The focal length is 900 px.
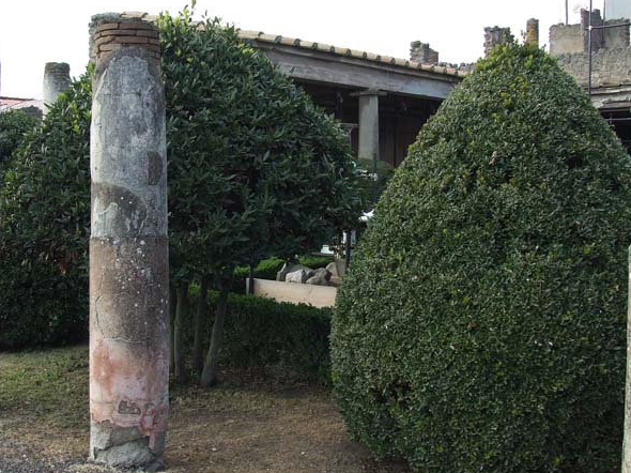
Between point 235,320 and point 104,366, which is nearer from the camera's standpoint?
point 104,366

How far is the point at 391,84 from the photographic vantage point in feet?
41.2

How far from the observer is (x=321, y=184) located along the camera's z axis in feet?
22.6

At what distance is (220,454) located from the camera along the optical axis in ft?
18.5

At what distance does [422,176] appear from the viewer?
4957mm

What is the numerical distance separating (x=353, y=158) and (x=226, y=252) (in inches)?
58.9

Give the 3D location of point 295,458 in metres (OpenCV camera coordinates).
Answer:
(-0.12, 1.36, 5.57)

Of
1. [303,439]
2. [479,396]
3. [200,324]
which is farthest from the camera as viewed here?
[200,324]

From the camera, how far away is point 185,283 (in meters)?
6.85

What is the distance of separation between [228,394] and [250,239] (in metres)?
1.45

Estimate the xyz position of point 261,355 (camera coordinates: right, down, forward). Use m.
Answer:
(-0.48, 1.05, 7.95)

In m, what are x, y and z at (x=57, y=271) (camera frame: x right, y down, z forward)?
(-2.60, 0.35, 8.93)

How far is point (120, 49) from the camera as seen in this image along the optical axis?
5230 millimetres

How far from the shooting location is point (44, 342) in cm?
912

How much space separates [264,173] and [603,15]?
26.0m

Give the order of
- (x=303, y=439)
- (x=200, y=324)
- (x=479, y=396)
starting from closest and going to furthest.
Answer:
(x=479, y=396), (x=303, y=439), (x=200, y=324)

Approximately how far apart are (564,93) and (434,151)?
2.40ft

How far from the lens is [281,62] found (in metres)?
11.0

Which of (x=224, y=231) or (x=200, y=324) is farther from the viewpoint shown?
(x=200, y=324)

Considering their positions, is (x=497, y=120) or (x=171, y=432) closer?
(x=497, y=120)

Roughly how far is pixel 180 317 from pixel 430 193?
3356 millimetres

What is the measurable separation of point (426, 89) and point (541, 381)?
9139 mm

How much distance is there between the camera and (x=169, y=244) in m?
6.40
